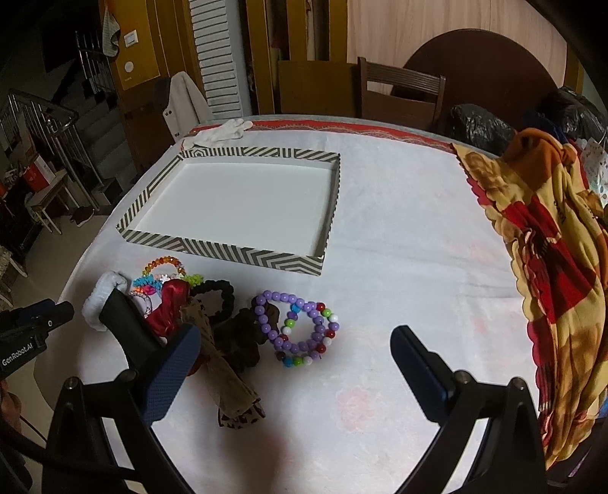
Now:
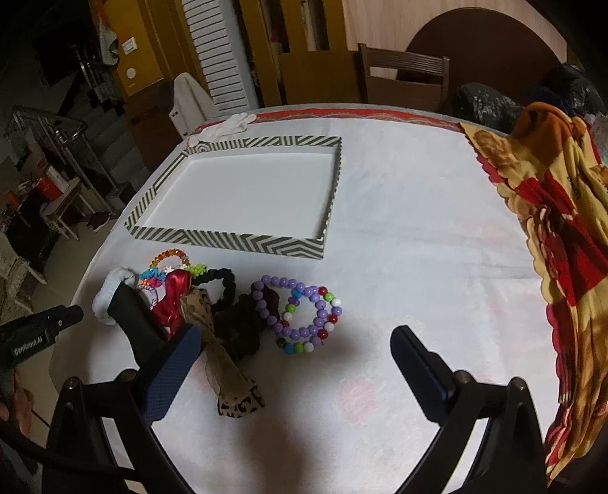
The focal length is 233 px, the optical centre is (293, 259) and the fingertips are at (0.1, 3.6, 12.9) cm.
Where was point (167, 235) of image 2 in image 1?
[162, 242]
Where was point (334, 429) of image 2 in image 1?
[332, 436]
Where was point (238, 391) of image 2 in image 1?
[242, 403]
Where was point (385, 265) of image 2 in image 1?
[380, 283]
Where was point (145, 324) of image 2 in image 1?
[140, 331]
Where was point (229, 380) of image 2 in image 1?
[232, 392]
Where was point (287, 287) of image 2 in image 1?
[287, 302]
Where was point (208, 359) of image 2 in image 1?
[209, 372]
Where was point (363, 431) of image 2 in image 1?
[360, 438]
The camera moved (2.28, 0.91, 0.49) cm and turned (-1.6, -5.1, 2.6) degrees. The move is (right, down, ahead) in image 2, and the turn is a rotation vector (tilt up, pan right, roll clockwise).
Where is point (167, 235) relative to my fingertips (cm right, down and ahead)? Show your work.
In image 1: (162, 242)
Lens distortion: large, but it has little effect on this depth
Without the rotation = (162, 242) rotated by (1.6, 5.1, -2.6) degrees = (187, 242)
Shift in x = 187 − 167 = 20 px
Pixels from centre = 187 − 293 = -106 px
Depth = (focal length × move right − pixels from centre × move ahead) ÷ shift = (233 × 2.28 − (-106) × 0.49) ÷ 20 = (531.24 − (-51.94)) ÷ 20 = 583.18 ÷ 20 = 29.2 cm
Right of the camera ≈ -17.9 cm
Down from the camera ≈ -3.4 cm
From the fingertips = (right, down, depth) − fingertips = (-17.9, -3.4, 29.2) − (0.1, 3.6, 12.9) = (-18.0, -7.0, 16.3) cm
Between the fingers? no
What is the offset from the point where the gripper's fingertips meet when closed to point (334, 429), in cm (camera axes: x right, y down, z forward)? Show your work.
In image 1: (332, 436)
Lens distortion: too large to triangulate
Depth ≈ 16.2 cm
Right of the camera ≈ 3.6 cm
Down from the camera ≈ 14.8 cm
From the fingertips = (right, down, depth) − fingertips = (3.6, 14.8, 16.2) − (0.1, 3.6, 12.9) = (3.5, 11.2, 3.3) cm
Between the fingers? no
